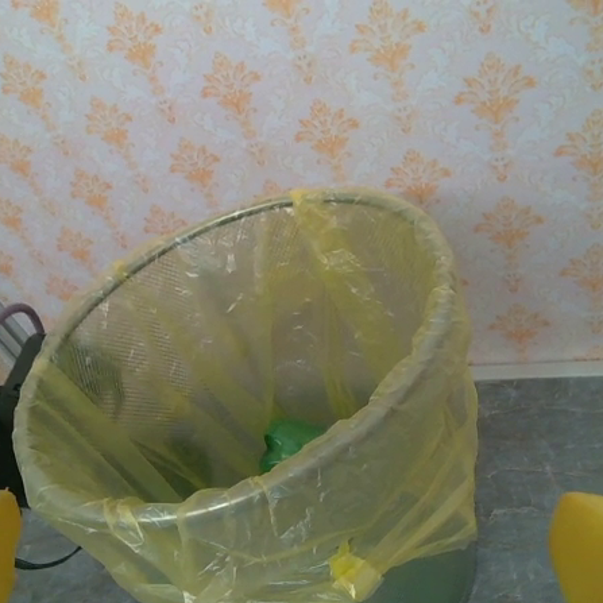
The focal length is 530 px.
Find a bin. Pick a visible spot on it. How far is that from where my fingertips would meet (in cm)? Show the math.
Where the fingertips would meet: pixel (286, 517), depth ≈ 9.3 cm
Bin: pixel (254, 447), depth ≈ 50.3 cm
Ahead = object depth − fingertip depth = 50.3 − 9.3 = 41.0 cm
Right of the fingertips ≈ -2.9 cm
Down from the fingertips ≈ 8.7 cm
Total distance = √(ahead² + right² + down²) = √(41.0² + (-2.9)² + 8.7²) = 42.0 cm
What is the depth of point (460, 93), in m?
0.422
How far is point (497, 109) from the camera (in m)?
0.423
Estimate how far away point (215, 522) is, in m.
0.204
